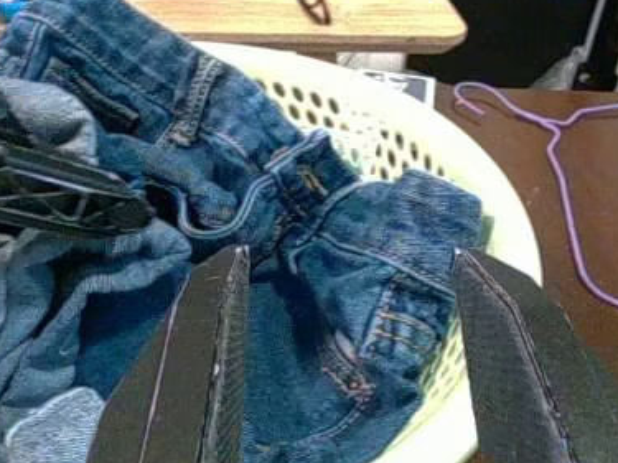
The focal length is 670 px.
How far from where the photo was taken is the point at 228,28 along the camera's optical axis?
25.94 inches

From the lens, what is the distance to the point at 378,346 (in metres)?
0.258

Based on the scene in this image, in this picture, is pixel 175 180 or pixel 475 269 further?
pixel 175 180

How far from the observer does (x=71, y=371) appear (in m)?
0.273

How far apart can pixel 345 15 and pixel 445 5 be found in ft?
0.417

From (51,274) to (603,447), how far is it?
9.57 inches

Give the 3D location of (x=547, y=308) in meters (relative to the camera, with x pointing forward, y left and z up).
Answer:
(0.090, -0.032, -0.010)

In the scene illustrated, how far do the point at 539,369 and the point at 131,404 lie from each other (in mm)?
47

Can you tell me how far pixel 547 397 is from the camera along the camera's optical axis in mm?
76

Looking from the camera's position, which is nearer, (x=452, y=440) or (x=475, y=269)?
(x=475, y=269)

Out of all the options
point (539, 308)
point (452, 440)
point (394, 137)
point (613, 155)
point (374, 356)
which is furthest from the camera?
point (613, 155)

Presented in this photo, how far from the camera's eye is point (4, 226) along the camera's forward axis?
0.248 meters

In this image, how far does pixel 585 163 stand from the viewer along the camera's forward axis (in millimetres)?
483

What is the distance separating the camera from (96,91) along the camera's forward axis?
0.323 m

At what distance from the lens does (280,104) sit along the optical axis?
39.1 centimetres

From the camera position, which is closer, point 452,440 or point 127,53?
point 452,440

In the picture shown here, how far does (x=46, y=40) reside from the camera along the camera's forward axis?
303 millimetres

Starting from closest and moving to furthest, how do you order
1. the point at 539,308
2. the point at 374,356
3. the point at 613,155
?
the point at 539,308, the point at 374,356, the point at 613,155

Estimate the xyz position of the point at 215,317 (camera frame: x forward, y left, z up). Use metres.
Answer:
(0.088, 0.012, -0.011)

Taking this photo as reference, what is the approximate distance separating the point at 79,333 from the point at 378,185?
14.8 centimetres

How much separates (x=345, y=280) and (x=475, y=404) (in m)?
0.178

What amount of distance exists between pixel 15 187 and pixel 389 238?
0.476ft

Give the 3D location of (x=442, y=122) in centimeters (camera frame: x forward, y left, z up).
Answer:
(34.2, -6.8, 5.7)
